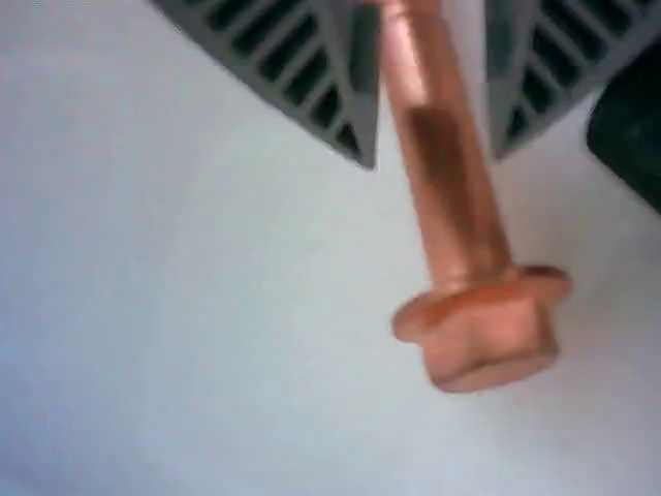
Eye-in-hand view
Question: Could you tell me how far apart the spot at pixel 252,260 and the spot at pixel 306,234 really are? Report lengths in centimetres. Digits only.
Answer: 1.6

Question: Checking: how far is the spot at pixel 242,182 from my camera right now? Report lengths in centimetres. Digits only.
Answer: 12.1

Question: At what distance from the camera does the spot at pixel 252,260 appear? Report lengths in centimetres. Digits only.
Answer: 12.5

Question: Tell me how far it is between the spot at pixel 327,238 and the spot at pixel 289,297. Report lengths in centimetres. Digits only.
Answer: 1.9

